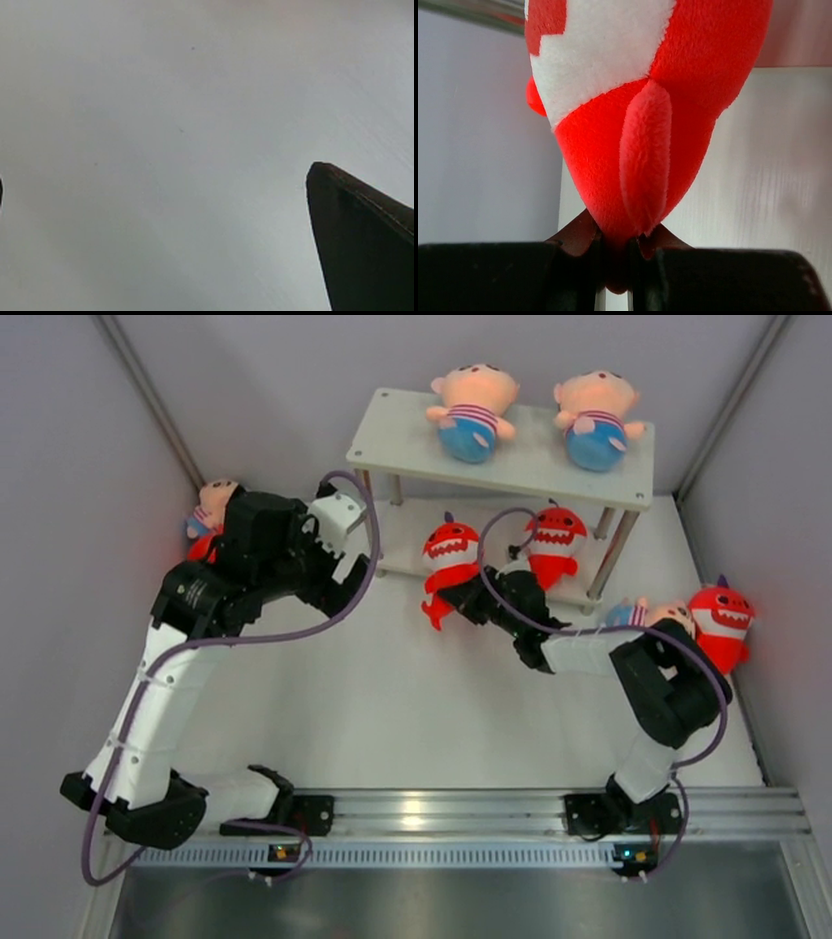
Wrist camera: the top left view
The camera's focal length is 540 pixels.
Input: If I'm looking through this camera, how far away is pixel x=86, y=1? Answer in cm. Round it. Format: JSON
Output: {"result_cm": 50}
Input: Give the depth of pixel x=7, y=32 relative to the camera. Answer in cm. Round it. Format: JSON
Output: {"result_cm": 51}
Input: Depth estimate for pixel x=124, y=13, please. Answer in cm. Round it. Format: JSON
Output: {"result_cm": 49}
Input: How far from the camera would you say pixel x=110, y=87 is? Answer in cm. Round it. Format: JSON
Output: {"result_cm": 50}
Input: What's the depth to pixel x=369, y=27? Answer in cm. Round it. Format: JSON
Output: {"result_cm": 47}
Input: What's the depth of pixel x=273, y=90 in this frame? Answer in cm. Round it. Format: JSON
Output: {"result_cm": 48}
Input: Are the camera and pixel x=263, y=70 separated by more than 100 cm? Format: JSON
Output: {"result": false}
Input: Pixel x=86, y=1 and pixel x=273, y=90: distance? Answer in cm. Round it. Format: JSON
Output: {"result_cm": 20}
